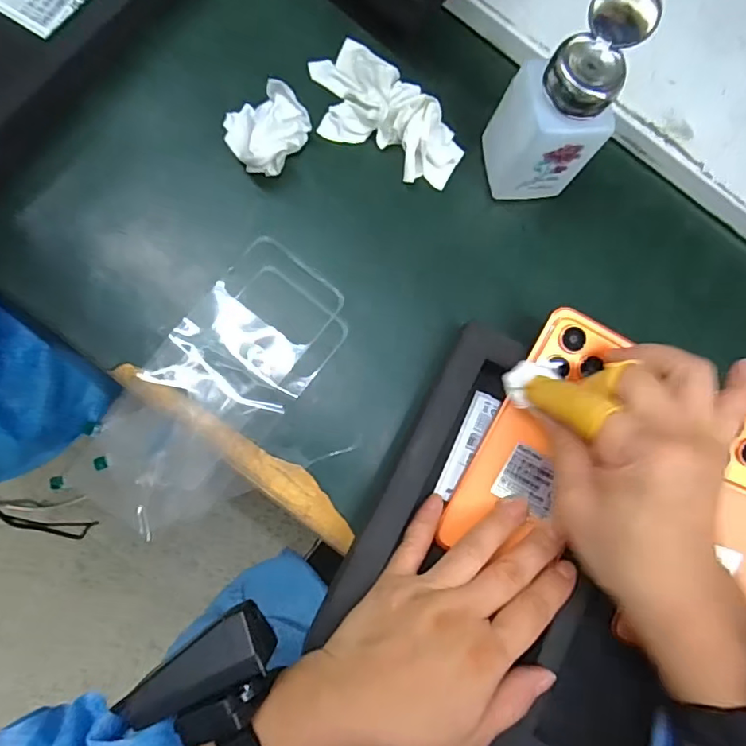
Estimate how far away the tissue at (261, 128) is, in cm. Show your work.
Edges: (236, 158), (301, 104)
Real span ≈ 5.5 cm
Span in pixels = √((301 - 236)² + (158 - 104)²) = 85 px
Focal length ≈ 530 px
Depth = focal length × real span / span in pixels = 530 × 5.5 / 85 = 34.3 cm
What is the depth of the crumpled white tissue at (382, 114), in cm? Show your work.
Edges: (307, 65), (461, 158)
Real span ≈ 12.3 cm
Span in pixels = √((461 - 307)² + (158 - 65)²) = 180 px
Depth = focal length × real span / span in pixels = 530 × 12.3 / 180 = 36.2 cm
